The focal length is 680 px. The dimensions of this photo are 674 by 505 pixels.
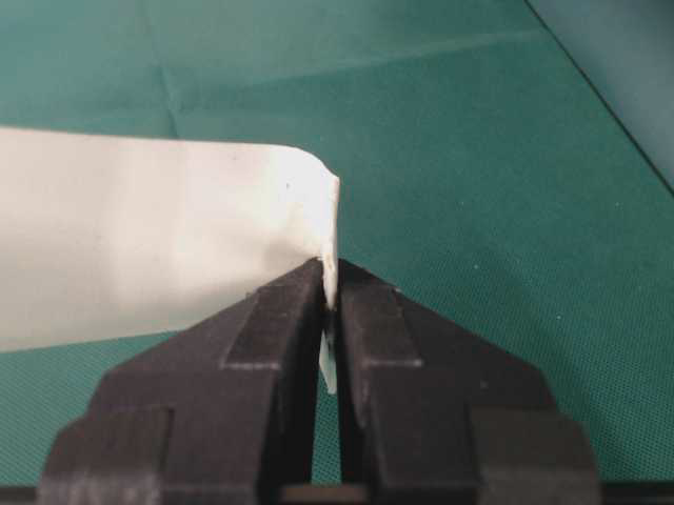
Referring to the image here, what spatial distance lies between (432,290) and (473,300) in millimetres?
13

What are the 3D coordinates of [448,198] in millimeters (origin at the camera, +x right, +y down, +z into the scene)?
(40, -22, 236)

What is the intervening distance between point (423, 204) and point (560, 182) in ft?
0.168

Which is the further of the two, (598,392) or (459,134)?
(459,134)

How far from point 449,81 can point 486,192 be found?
0.056 meters

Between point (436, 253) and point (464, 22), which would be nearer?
point (436, 253)

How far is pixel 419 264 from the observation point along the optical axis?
0.722 feet

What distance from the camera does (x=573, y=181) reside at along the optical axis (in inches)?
9.58

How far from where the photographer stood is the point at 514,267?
221mm

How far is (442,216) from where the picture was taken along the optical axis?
0.760 feet

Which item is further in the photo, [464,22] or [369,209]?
[464,22]

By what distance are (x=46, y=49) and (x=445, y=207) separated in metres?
0.170

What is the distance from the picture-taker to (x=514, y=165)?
0.246 m

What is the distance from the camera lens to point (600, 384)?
20.0 centimetres

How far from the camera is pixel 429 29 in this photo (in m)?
0.287

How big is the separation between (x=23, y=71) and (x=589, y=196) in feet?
0.709

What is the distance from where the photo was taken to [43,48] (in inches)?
10.69

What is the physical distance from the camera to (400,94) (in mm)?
265

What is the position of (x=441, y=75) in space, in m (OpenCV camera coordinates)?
(0.043, -0.074, 0.272)

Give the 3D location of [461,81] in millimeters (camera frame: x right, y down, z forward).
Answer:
(51, -71, 270)

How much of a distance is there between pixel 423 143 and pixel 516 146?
34 mm
